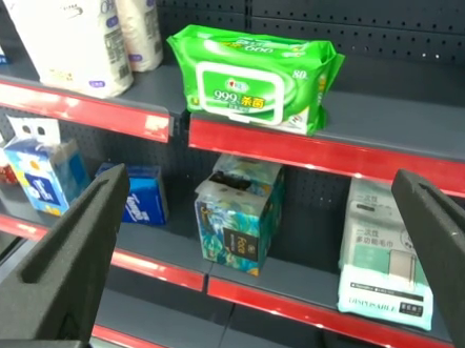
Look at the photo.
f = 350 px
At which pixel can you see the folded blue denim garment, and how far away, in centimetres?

I don't see a folded blue denim garment.

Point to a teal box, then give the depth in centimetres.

(x=238, y=210), 69.9 cm

